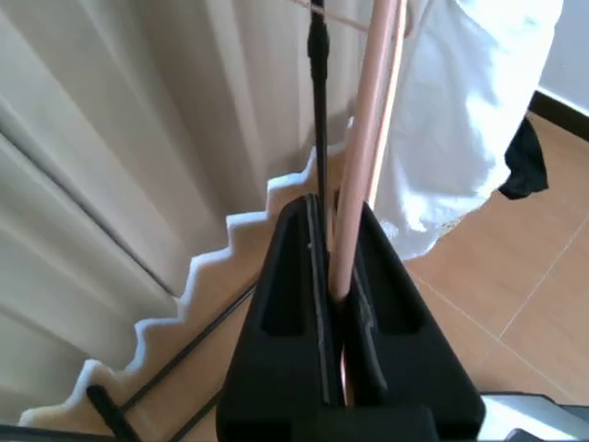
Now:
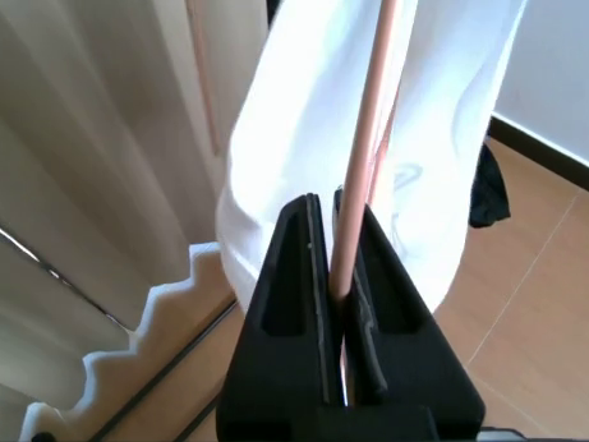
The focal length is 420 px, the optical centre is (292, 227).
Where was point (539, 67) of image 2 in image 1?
[584, 35]
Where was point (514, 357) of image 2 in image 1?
[548, 330]
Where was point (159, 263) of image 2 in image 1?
[200, 235]
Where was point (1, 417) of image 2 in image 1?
[60, 369]
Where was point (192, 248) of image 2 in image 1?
[229, 219]
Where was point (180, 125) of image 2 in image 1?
[222, 100]
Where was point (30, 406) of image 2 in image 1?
[86, 362]
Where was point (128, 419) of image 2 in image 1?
[173, 379]
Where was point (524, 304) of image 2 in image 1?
[560, 279]
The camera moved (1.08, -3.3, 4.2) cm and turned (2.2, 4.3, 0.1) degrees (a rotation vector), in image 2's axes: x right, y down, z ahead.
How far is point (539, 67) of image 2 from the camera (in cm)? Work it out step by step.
In image 1: (584, 35)
Lens distortion: small
With the camera's turn undone = (584, 35) rotated by (-2.2, -4.3, -0.1) degrees = (535, 62)
Disparity in y = 62 − 67 = -5 px, too small to triangulate
Depth by eye ≈ 134.2 cm
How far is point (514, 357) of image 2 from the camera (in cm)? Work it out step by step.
In image 1: (548, 330)
Lens distortion: small
With the camera's turn undone = (548, 330) rotated by (-2.2, -4.3, -0.1) degrees = (509, 342)
Disparity in y = 342 − 357 = -15 px
Pixels from centre = 342 − 227 = 115 px
Depth = (focal length × move down − pixels from centre × move ahead) / disparity = (420 × (-3.3) − 115 × 4.2) / (-15) = (-1386 − 483) / (-15) = -1869 / (-15) = 124.6 cm
